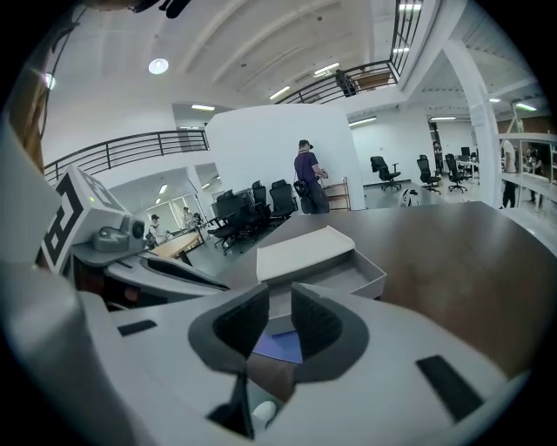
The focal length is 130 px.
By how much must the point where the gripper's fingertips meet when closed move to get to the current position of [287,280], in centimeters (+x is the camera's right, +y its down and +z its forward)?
(3.3, 10.7, 22.3)

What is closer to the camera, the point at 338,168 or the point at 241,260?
the point at 241,260

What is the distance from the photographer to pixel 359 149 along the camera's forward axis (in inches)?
155.12

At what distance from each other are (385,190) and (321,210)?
318.0 centimetres

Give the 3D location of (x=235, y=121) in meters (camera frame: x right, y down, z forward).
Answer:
(-1.159, -2.706, 3.007)

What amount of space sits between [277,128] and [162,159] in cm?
324.5

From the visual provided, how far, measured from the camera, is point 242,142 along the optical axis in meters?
3.155

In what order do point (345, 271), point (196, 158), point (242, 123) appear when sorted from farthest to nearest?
point (196, 158) → point (242, 123) → point (345, 271)

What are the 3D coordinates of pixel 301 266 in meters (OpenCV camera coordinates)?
(0.054, 0.106, 0.283)

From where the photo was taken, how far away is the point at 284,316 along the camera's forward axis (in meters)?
0.188

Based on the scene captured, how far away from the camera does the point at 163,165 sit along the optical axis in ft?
9.212

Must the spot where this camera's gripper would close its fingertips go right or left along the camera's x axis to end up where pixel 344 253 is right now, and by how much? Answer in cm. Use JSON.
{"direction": "right", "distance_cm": 18.3}

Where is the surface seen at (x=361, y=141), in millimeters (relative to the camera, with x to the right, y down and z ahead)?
(2984, -2794, 3780)

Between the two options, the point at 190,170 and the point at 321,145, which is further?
the point at 190,170

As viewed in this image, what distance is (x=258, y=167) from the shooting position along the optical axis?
3205 mm

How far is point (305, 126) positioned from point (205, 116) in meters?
6.076

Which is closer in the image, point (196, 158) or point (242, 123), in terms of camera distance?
point (242, 123)

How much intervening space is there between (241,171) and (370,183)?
4.477 m

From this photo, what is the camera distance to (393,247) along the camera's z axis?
0.320m

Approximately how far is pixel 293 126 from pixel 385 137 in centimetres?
357.9

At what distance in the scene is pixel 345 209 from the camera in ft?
7.811

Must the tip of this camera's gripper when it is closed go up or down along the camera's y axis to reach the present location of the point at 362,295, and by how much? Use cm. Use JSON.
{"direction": "down", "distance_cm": 8.6}

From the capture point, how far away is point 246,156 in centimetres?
325.0

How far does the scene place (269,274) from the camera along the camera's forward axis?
0.283 meters

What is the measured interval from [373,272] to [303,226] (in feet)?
1.665

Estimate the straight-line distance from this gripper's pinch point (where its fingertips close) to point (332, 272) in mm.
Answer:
271

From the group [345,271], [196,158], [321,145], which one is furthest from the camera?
[196,158]
